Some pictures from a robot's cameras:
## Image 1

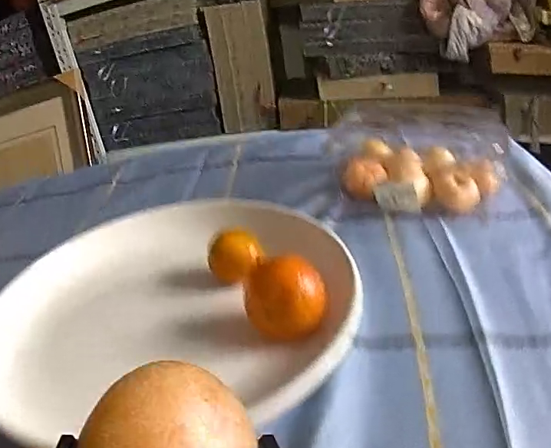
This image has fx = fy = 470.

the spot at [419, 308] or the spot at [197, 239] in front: The spot at [419, 308]
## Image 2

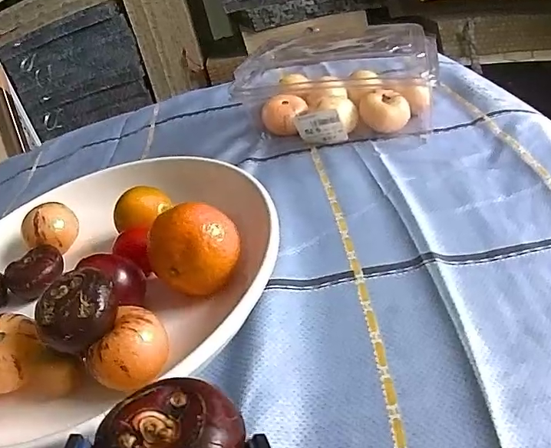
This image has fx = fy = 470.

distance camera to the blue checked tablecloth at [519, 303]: 21 centimeters
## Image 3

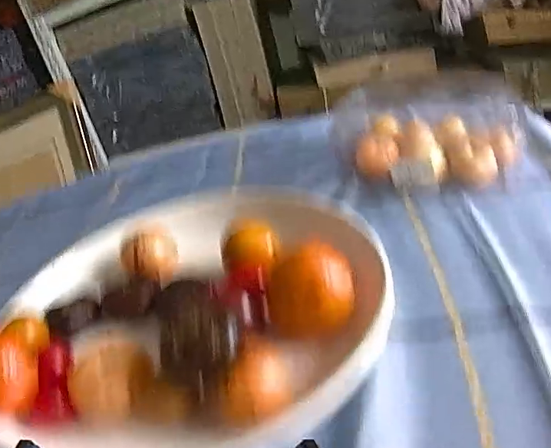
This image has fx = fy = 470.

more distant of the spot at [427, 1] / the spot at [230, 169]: The spot at [427, 1]
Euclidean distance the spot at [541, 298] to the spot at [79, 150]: 130 centimeters
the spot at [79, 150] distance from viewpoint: 130 centimeters
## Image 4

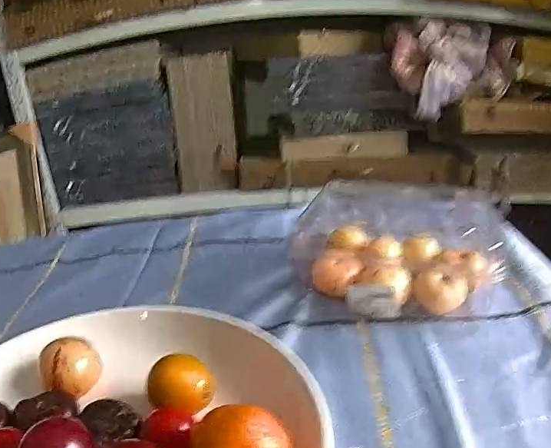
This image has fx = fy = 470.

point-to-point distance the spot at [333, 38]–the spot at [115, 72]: 61 centimeters
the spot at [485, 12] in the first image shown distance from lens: 110 centimeters
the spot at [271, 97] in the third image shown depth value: 137 centimeters
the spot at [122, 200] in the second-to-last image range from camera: 53 centimeters
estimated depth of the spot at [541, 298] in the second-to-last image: 26 centimeters
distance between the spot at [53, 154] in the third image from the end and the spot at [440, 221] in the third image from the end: 47 centimeters
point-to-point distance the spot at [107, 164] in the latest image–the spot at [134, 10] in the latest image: 46 centimeters
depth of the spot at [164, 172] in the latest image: 134 centimeters
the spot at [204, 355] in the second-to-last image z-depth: 20 centimeters
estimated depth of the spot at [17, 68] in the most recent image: 118 centimeters
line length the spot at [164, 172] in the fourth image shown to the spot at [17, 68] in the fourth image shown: 55 centimeters
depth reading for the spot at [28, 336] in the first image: 30 centimeters
